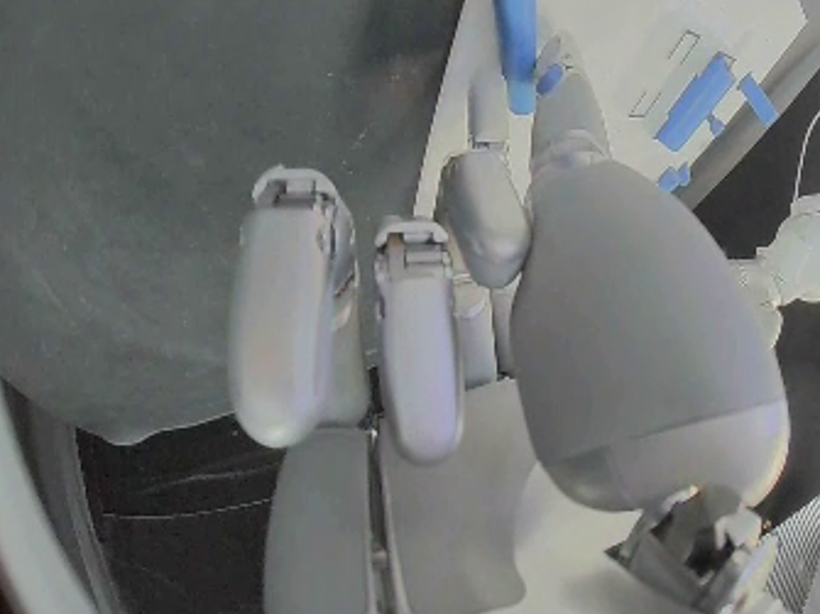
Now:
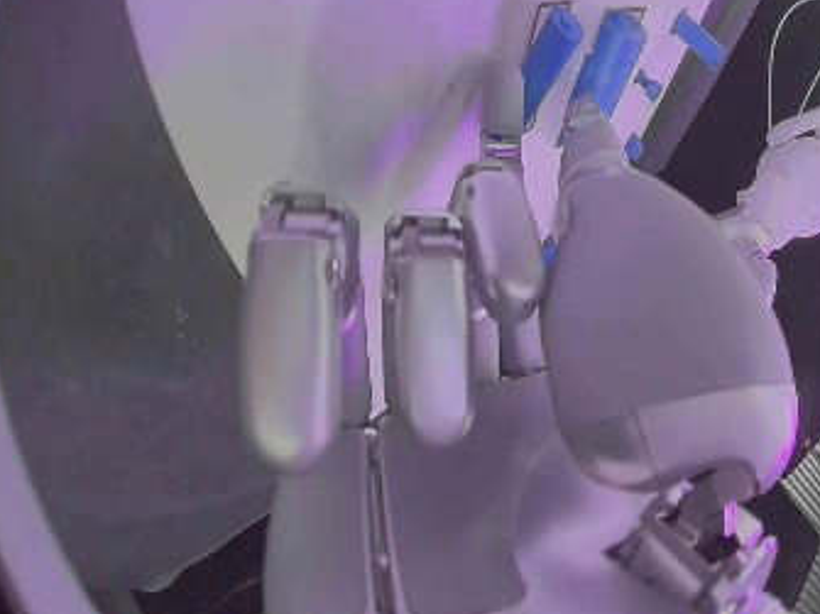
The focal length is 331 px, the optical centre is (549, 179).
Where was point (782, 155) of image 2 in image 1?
[801, 222]
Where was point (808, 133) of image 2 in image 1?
out of view
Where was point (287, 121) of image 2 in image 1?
[538, 31]
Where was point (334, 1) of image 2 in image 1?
out of view
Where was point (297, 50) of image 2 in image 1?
out of view
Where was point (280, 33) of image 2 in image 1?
out of view
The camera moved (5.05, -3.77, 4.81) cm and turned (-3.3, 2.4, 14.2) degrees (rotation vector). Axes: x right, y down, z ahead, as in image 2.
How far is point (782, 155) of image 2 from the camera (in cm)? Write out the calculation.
In image 1: (801, 222)
Lens distortion: too large to triangulate
Depth ~ 33.6 cm
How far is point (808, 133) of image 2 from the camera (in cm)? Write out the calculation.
In image 1: out of view, so can't triangulate
Depth ~ 33.3 cm
